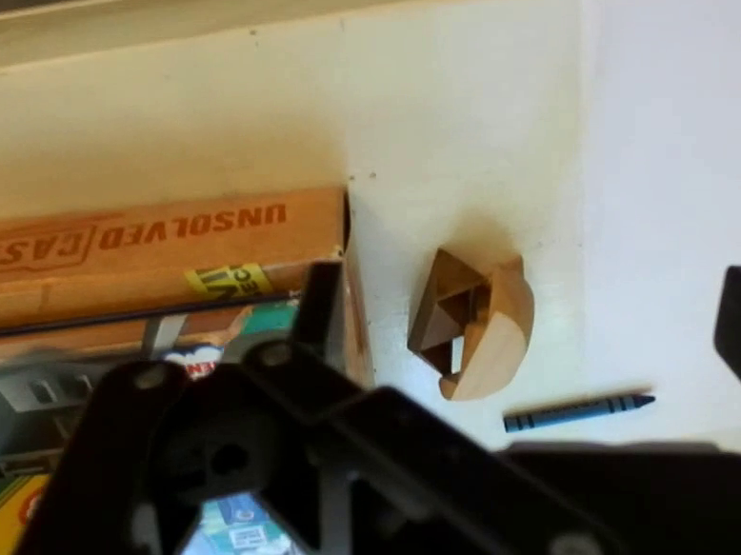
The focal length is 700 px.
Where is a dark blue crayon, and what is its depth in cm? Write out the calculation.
Location: (577, 412)
Edge pixels: (504, 424), (654, 397)
Size in pixels = √((654 - 504)² + (424 - 397)²) = 152 px
True size ≈ 8.6 cm
Depth = focal length × true size / size in pixels = 700 × 8.6 / 152 = 39.6 cm
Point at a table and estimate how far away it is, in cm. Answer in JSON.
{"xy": [449, 121], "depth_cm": 29.8}
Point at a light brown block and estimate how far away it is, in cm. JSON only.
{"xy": [502, 336], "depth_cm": 30.6}
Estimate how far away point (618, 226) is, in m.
0.33
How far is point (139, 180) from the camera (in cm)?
30.2
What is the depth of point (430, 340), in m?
0.34
